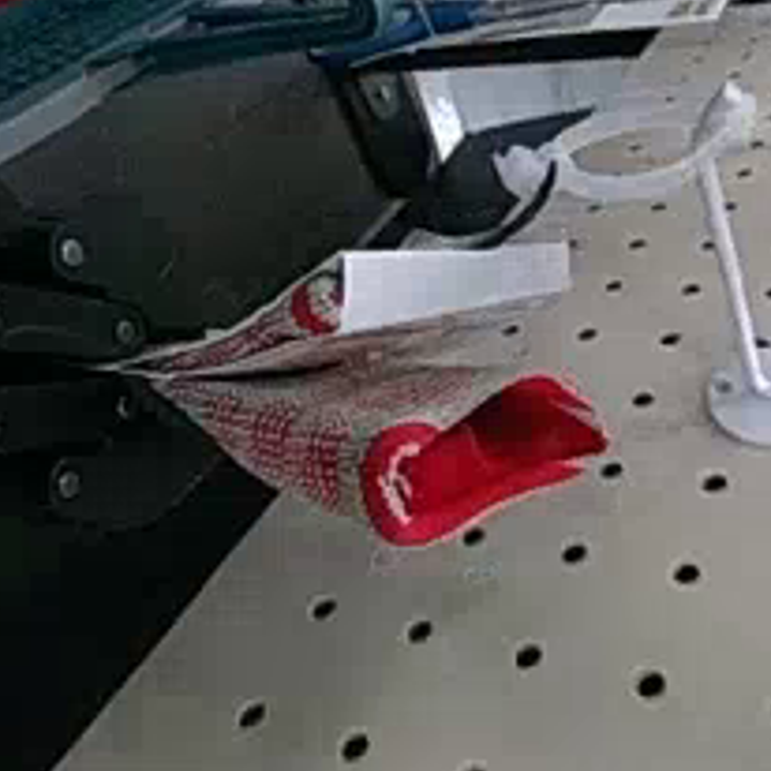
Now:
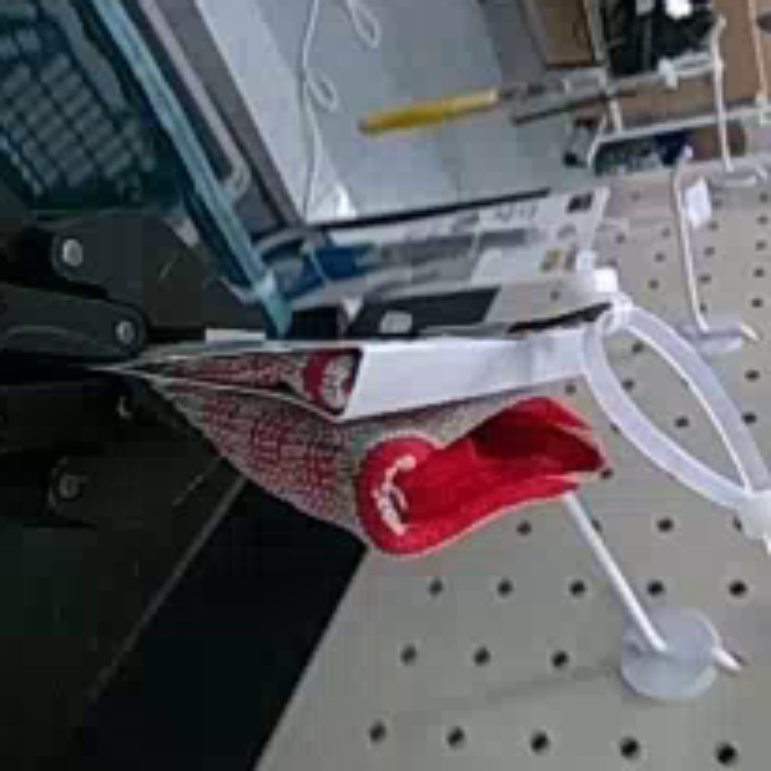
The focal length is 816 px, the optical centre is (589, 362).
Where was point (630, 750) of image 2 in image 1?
[716, 486]
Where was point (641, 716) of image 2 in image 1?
[732, 457]
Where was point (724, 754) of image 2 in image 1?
out of view
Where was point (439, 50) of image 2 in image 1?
out of view
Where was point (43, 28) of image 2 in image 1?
out of view
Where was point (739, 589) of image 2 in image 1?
out of view
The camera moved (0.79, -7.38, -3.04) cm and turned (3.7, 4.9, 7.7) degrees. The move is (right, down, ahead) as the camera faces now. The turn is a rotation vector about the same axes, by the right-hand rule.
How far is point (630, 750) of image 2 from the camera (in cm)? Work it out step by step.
Same point in image 1: (716, 486)
Lens distortion: small
With the camera's turn undone = (716, 486) rotated by (-3.7, -4.9, -7.7) degrees = (665, 525)
Parallax in y = 525 - 750 = -225 px
Pixels from centre = 525 - 362 = 163 px
Depth = (focal length × move down - pixels from centre × move ahead) / parallax = (816 × (-7.38) - 163 × (-3.04)) / (-225) = (-6022.08 - (-495.52)) / (-225) = -5526.56 / (-225) = 24.6 cm
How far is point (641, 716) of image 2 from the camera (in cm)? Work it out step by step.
Same point in image 1: (732, 457)
Lens distortion: small
With the camera's turn undone = (732, 457) rotated by (-3.7, -4.9, -7.7) degrees = (677, 494)
Parallax in y = 494 - 716 = -222 px
Pixels from centre = 494 - 362 = 132 px
Depth = (focal length × move down - pixels from centre × move ahead) / parallax = (816 × (-7.38) - 132 × (-3.04)) / (-222) = (-6022.08 - (-401.28)) / (-222) = -5620.8 / (-222) = 25.3 cm
